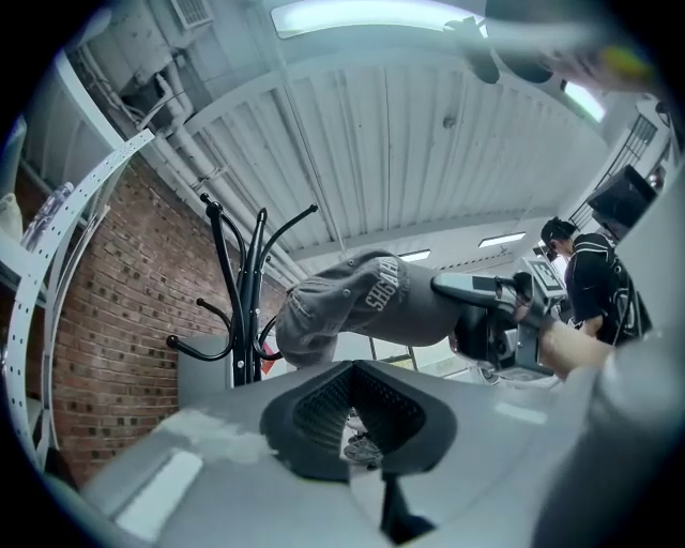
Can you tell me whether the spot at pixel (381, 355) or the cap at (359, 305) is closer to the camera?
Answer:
It looks like the cap at (359, 305) is nearer.
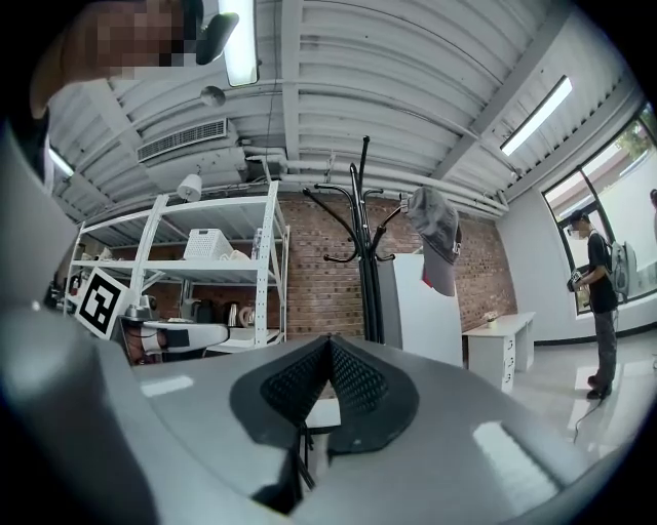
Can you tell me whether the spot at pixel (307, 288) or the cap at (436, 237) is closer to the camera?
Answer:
It looks like the cap at (436, 237) is nearer.
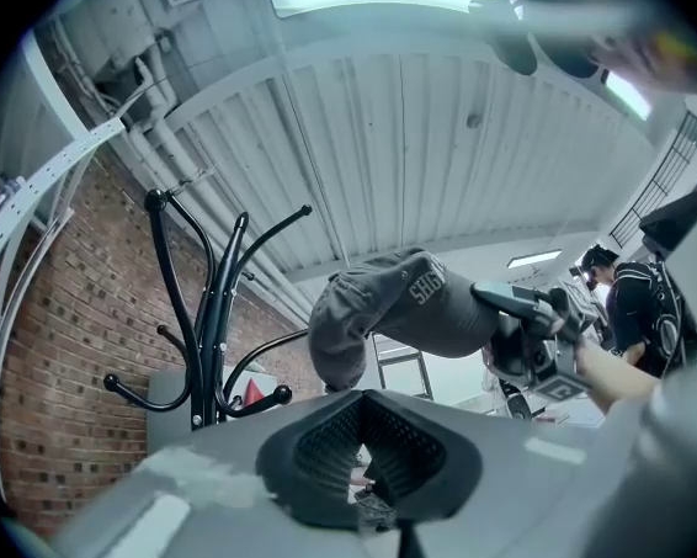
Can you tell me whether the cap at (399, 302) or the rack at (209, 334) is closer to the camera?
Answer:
It looks like the cap is nearer.
